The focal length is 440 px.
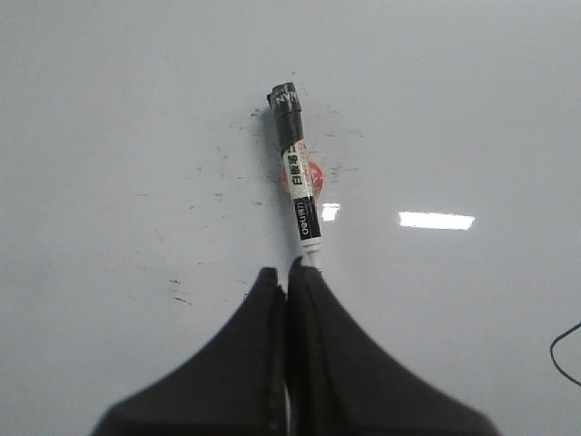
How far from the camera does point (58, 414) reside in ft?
1.03

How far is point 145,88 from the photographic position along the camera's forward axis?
13.06 inches

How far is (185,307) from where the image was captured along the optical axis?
319 mm

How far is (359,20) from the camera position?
1.109 feet

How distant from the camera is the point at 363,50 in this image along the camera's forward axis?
0.34 meters

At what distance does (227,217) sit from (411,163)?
141 mm

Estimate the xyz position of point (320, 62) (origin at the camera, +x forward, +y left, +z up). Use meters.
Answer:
(0.335, -0.022, 0.102)

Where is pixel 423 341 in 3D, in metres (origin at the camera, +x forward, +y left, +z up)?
(0.315, -0.093, -0.101)

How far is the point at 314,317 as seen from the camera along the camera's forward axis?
9.2 cm

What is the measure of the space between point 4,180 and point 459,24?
0.35 metres

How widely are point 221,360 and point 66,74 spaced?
0.32 metres

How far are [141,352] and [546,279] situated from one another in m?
0.29

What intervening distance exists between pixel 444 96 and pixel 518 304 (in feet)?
0.52

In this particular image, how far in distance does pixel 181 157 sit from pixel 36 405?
0.20 meters

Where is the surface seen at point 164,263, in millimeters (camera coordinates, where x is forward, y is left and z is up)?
(321, 91, -47)

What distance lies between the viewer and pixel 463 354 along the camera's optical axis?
314mm

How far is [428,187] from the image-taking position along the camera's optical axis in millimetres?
326

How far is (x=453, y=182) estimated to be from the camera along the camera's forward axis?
0.33 metres
